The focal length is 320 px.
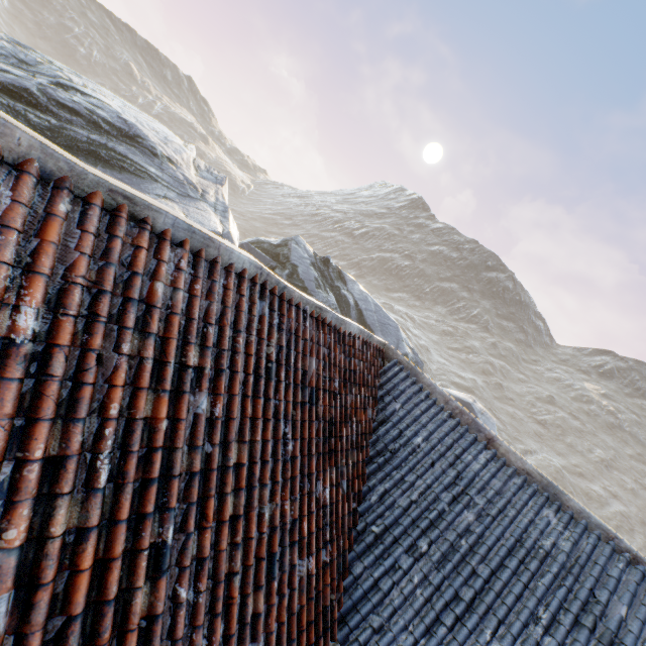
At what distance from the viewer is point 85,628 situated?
6.34 feet

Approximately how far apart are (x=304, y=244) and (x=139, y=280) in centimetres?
2155

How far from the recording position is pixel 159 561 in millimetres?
2338

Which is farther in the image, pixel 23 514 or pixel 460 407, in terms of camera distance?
pixel 460 407

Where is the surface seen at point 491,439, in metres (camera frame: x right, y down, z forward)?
(3.04, 2.11, 5.85)

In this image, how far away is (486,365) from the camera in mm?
62688

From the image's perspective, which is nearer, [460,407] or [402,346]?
[460,407]

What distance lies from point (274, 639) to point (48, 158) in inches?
176

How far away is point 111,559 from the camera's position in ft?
6.79

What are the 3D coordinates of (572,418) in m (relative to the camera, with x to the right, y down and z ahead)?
(47.28, 18.05, 61.12)

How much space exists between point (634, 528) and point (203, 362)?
5946 cm

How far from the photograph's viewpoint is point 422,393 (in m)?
6.59

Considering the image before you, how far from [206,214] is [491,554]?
17744 millimetres

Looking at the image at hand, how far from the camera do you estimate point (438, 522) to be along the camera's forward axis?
5.03 m

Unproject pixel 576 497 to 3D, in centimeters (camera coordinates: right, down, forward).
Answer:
(3112, 2134, 3959)

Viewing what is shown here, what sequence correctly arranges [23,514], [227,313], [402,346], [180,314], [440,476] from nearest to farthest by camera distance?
1. [23,514]
2. [180,314]
3. [227,313]
4. [440,476]
5. [402,346]

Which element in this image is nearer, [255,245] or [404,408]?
[404,408]

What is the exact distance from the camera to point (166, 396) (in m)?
2.54

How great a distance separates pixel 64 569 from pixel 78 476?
0.50m

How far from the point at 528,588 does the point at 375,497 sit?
2.29 metres

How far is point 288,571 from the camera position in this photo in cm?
354

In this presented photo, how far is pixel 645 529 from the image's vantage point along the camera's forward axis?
41438mm

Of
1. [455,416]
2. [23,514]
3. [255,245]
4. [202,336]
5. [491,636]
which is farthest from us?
[255,245]
